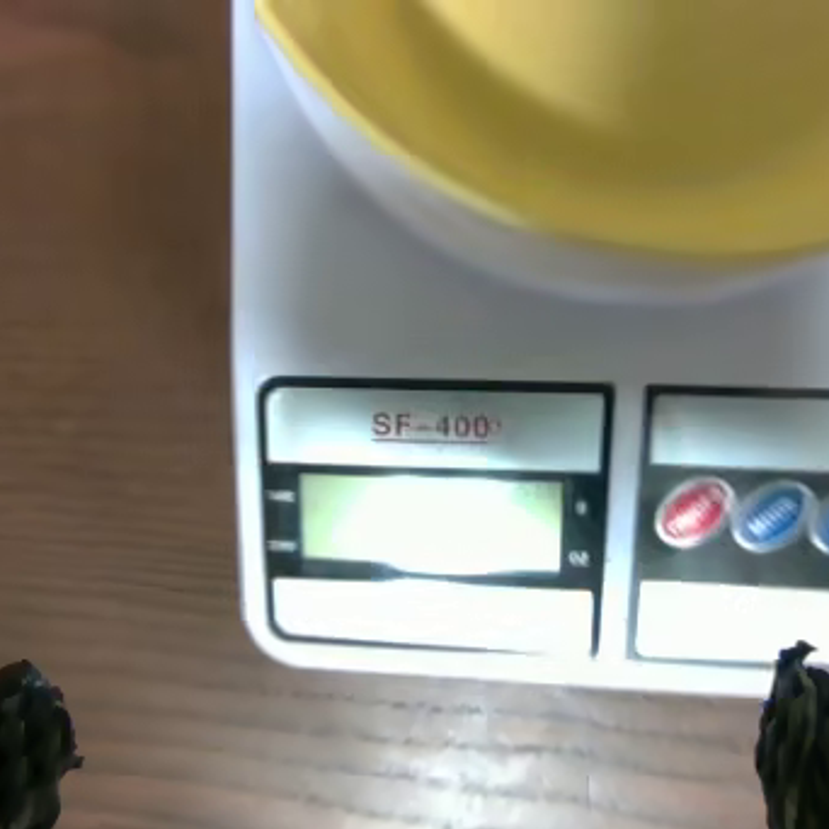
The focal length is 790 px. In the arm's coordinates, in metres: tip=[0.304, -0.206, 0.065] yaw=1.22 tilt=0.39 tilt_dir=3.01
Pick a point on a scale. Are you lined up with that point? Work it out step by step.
Scale: pixel (282, 289)
Where the gripper would land: (439, 582)
Offset right in the image ≈ -0.030 m
Offset up in the image ≈ 0.057 m
Image right, in the arm's axes = (cos(yaw), sin(yaw)) = (cos(1.22), sin(1.22)) = (0.344, 0.939)
Image up, in the arm's axes = (-sin(yaw), cos(yaw)) = (-0.939, 0.344)
Move = offset right × image right + offset up × image up = -0.030 × (0.344, 0.939) + 0.057 × (-0.939, 0.344) = (-0.064, -0.009) m
Goal = tip + move = (0.304, -0.206) + (-0.064, -0.009) = (0.240, -0.215) m
Length of the move = √((-0.064)² + (-0.009)²) = 0.065 m
Lined up (within 0.02 m)? 0.065 ≥ 0.02, so no
